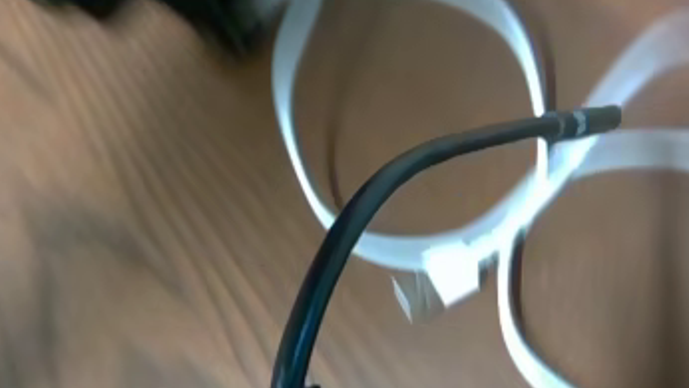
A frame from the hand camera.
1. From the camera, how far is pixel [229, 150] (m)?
0.273 metres
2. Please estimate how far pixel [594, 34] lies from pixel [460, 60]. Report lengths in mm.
46 millimetres
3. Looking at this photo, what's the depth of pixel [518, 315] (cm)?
21.0 centimetres
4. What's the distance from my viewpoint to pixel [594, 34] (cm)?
24.6 centimetres
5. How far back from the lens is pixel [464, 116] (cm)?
24.7 centimetres
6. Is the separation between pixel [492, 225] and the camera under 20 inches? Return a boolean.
true
